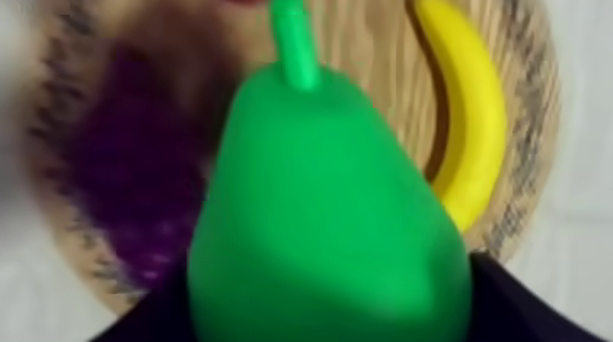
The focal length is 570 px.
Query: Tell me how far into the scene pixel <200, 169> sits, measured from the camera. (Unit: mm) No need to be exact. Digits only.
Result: 301
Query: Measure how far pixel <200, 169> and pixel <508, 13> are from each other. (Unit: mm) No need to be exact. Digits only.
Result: 210
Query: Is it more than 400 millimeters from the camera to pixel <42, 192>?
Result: nope
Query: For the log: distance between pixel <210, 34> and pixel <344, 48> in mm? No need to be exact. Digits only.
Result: 78
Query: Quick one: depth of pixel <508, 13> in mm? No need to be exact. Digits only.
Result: 327
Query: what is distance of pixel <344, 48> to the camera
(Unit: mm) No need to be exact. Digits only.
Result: 321
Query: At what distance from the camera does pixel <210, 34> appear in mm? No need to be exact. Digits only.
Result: 301
